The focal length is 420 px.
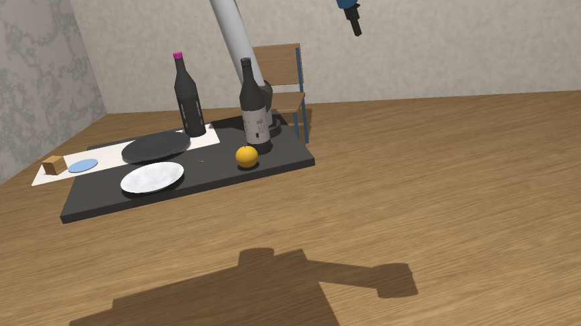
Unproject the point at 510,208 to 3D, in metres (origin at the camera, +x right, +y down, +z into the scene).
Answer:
(1.298, 0.271, 2.490)

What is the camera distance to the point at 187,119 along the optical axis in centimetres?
150.2

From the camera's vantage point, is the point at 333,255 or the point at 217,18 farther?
the point at 333,255

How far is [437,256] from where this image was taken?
2198mm

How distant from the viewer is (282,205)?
280.1 cm

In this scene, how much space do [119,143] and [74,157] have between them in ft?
0.526

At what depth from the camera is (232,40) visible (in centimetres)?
131.9

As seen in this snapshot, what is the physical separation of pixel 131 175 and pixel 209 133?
369 mm

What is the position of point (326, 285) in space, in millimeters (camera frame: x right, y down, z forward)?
(177, 614, 2102)

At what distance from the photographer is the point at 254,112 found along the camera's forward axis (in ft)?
4.184

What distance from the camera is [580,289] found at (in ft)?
6.241

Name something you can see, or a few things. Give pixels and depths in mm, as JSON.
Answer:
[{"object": "plate", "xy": [151, 177], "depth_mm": 1278}, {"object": "cube", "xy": [54, 165], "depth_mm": 1365}, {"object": "bottle", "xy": [188, 99], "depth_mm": 1470}]

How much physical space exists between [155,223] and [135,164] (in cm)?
149.8

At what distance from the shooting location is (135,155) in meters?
1.435

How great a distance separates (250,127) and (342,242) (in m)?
1.295

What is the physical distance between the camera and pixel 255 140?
1.317 metres

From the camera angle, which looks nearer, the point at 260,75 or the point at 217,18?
the point at 217,18

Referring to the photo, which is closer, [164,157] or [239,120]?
[164,157]
